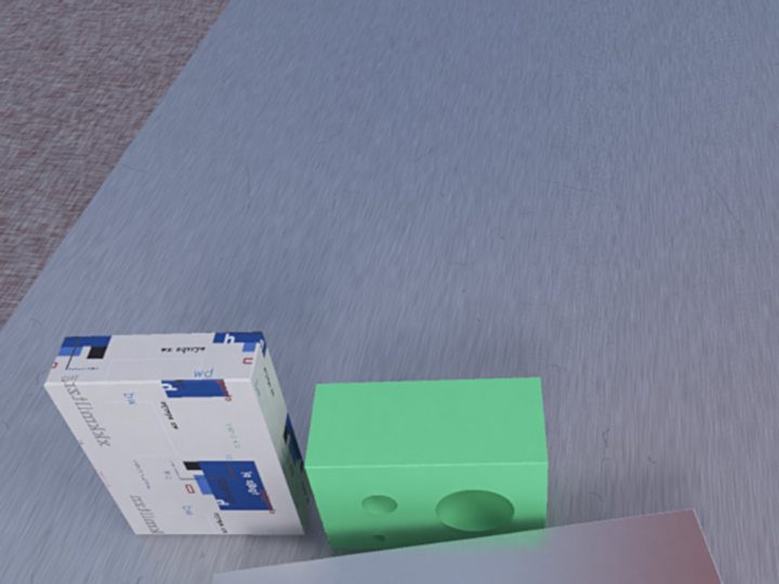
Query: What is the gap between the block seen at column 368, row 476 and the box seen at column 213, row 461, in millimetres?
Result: 12 millimetres
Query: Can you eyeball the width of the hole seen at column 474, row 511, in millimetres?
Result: 32 millimetres
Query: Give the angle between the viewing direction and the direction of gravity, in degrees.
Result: 46°
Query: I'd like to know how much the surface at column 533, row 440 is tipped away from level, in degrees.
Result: 0°
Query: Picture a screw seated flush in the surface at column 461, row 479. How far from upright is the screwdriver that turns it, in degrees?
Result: 90°
